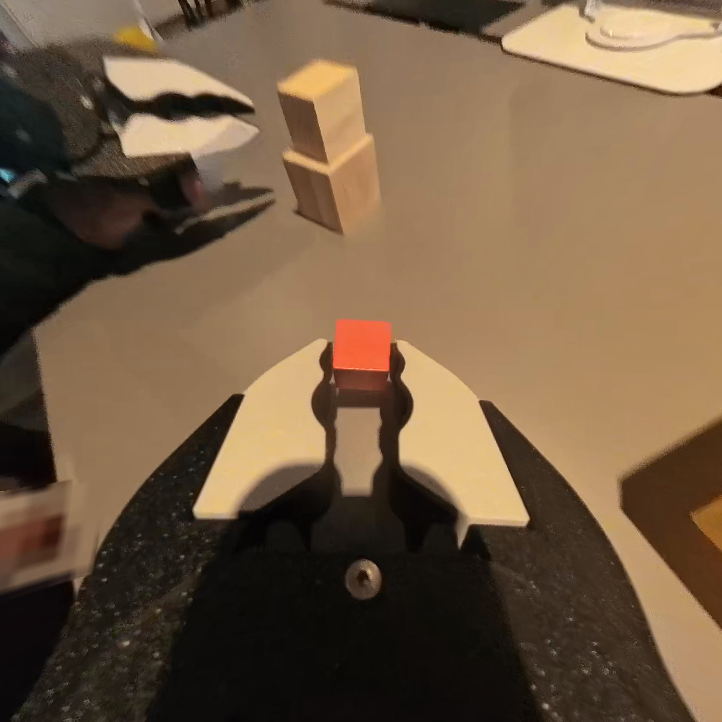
more distant of the small orange-red cube at (361, 349) / the spot at pixel (500, 262) = spot at pixel (500, 262)
the spot at pixel (67, 613) z-depth (centimetres) = 15.5
the spot at pixel (351, 9) range from camera (centimetres) = 53.6
straight-line distance the spot at pixel (598, 517) to the spot at pixel (668, 106) (centimetres) = 35.9
camera range to the spot at pixel (668, 106) (centimetres) = 27.2
the spot at pixel (634, 308) camera range (centimetres) = 18.7
viewer distance to the spot at pixel (598, 517) (centimetres) = 14.0
the spot at pixel (634, 308)–the small orange-red cube at (361, 349) distance (centimetres) = 17.3
